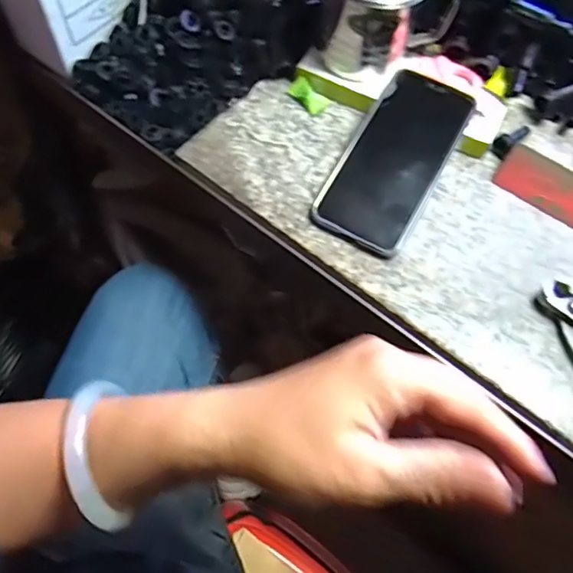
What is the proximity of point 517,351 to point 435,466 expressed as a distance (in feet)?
0.68

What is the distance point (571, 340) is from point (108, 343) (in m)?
0.37

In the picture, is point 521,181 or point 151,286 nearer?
point 521,181

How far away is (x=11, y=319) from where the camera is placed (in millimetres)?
1108

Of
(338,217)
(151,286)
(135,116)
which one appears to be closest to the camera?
(338,217)

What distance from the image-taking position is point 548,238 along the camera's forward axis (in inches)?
16.64

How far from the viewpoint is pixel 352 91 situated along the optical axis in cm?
46.9

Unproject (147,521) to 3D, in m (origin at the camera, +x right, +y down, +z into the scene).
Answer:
(-0.114, 0.193, 0.440)

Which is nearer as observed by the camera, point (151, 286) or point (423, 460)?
point (423, 460)

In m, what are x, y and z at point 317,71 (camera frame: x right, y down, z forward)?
(0.027, -0.188, 0.469)

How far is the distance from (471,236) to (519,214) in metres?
0.05

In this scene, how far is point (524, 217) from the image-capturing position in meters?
0.43

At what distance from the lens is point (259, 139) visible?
1.496 ft

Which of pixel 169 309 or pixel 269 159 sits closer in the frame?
pixel 269 159

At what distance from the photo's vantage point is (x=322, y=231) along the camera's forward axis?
41.7cm

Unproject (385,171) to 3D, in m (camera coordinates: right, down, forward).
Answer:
(0.078, -0.090, 0.420)

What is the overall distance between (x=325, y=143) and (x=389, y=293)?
14.8cm

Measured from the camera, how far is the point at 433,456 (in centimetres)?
20.5

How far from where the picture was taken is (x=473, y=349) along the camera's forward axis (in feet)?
1.24

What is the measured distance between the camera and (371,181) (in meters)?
0.42

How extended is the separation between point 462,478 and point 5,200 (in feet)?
3.96

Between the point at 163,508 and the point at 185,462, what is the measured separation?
0.843 feet

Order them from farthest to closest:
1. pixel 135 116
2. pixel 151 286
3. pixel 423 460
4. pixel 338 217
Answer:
pixel 151 286 > pixel 135 116 > pixel 338 217 > pixel 423 460
